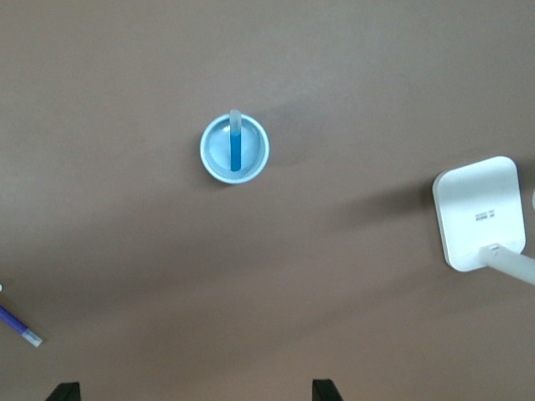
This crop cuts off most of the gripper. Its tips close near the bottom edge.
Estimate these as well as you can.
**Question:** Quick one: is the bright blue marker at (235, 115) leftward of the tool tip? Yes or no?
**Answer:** no

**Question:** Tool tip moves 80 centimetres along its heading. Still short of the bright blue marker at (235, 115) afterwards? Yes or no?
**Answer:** no

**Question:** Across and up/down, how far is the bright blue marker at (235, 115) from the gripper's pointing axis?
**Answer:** right: 2.9 centimetres; up: 18.1 centimetres

